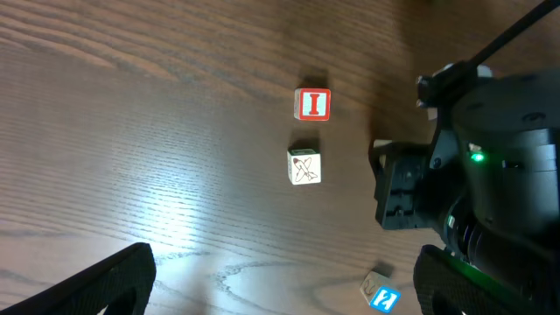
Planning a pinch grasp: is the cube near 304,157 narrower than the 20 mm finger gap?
no
